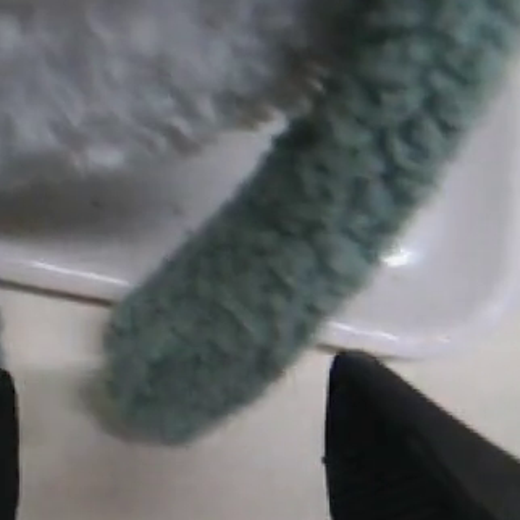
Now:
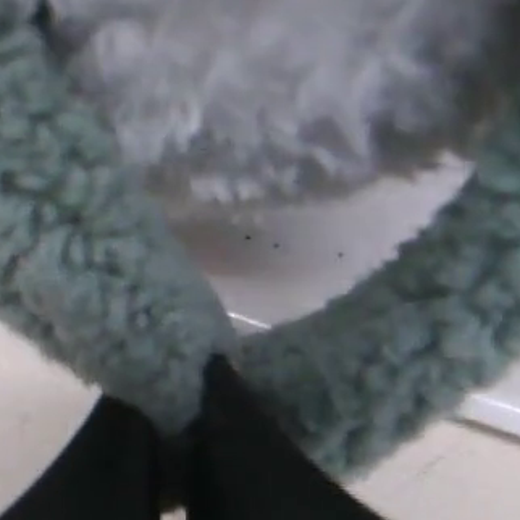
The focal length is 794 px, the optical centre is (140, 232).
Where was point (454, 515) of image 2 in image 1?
[298, 421]
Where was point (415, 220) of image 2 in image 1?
[240, 177]
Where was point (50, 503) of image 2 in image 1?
on the gripper
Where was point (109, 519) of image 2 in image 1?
on the gripper
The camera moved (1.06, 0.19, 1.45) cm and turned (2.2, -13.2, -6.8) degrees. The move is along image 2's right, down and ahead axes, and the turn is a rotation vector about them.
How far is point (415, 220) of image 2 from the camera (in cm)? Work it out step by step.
Same point in image 1: (240, 177)
Lens distortion: small
Without the rotation = (240, 177) rotated by (-2.2, 13.2, 6.8) degrees = (439, 230)
Shift in x = 439 − 415 = 24 px
Pixels from centre = 439 − 140 = 299 px
Depth = (focal length × move right − pixels from centre × move ahead) / shift = (794 × 1.06 − 299 × 1.45) / 24 = (841.64 − 433.55) / 24 = 408.09 / 24 = 17.0 cm
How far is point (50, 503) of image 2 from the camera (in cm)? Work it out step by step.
Same point in image 1: it moves with the camera, so can't triangulate
Estimated depth ≈ 7.7 cm
